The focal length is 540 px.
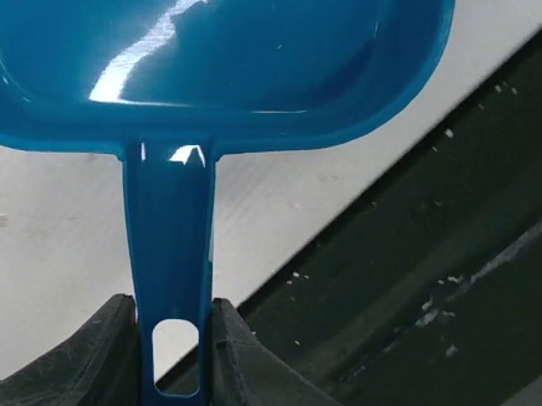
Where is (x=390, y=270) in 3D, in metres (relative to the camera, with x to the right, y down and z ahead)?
(0.054, 0.031, 0.253)

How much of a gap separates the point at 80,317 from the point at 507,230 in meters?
0.20

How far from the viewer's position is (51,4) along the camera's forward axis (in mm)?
116

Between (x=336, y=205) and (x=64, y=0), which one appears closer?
(x=64, y=0)

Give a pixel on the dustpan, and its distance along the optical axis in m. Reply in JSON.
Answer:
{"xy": [179, 40], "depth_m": 0.123}

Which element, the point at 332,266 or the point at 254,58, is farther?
the point at 332,266

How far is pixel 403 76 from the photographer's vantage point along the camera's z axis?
118mm

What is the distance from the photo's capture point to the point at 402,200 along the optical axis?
0.801 ft

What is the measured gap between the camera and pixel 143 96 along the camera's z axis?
124 millimetres

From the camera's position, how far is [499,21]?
227mm

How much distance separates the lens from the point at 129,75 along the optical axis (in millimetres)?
122

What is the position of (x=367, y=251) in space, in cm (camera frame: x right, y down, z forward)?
(4.2, 2.2, 24.9)

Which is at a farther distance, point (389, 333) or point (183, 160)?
point (389, 333)

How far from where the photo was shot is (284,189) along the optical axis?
235 mm

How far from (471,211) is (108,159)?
159 millimetres

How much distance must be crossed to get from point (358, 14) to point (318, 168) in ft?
0.36

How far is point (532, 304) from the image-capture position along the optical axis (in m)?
0.27

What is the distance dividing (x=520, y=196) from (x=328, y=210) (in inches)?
3.27
